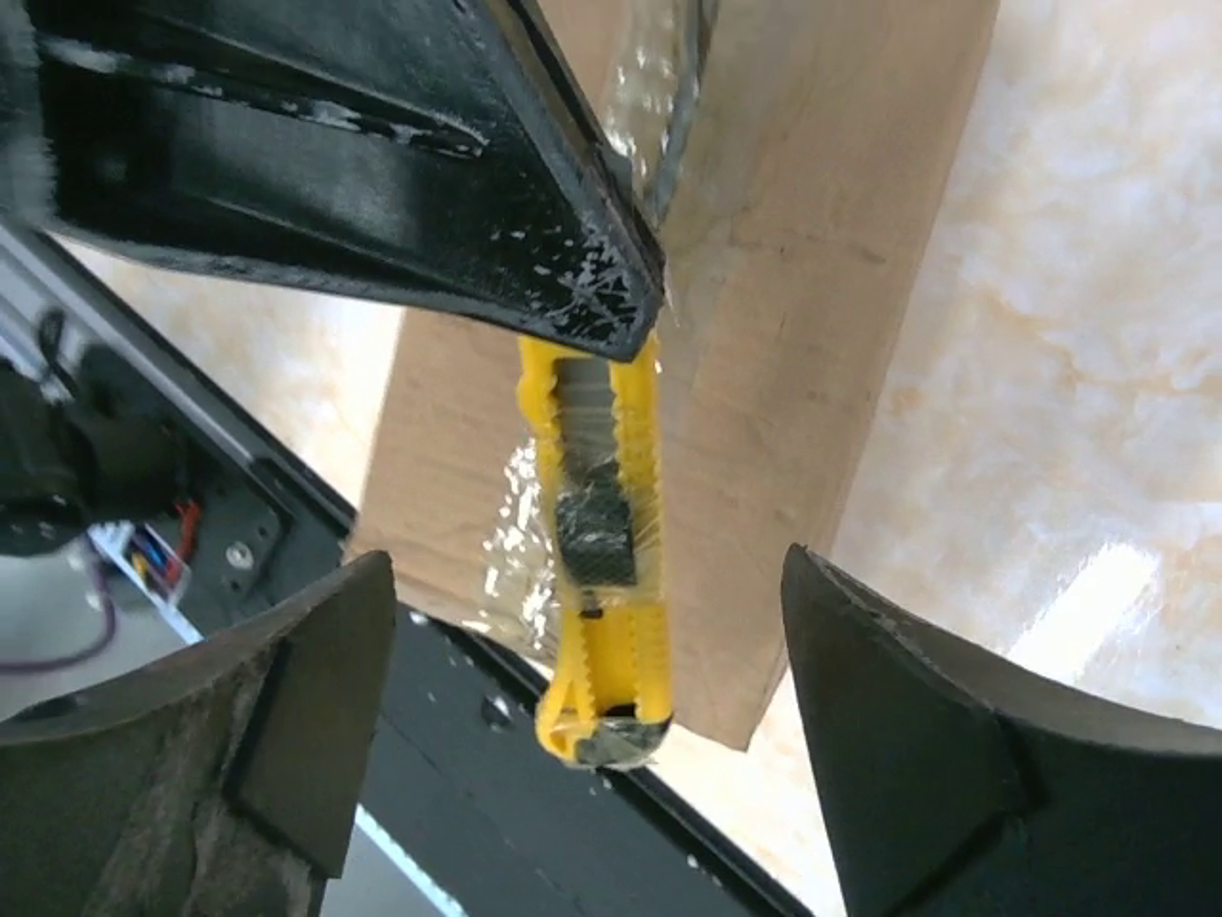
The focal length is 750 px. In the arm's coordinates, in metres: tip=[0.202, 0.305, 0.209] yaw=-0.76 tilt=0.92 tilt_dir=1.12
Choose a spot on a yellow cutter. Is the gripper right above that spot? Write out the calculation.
Yellow cutter: pixel (602, 516)
Going straight down, the gripper lands at: (592, 566)
Offset right in the image: about 0.005 m
Offset up in the image: about 0.010 m
Image right, in the arm's axes = (cos(yaw), sin(yaw)) = (cos(-0.76), sin(-0.76)) = (0.725, -0.689)
Image up, in the arm's axes = (-sin(yaw), cos(yaw)) = (0.689, 0.725)
Move = offset right * image right + offset up * image up = 0.005 * (0.725, -0.689) + 0.010 * (0.689, 0.725) = (0.011, 0.004) m
New position = tip + move = (0.202, 0.305) + (0.011, 0.004) = (0.213, 0.309) m
Distance to move = sqrt(0.011^2 + 0.004^2) = 0.012 m
Lined up (within 0.02 m)? 0.012 < 0.02, so yes
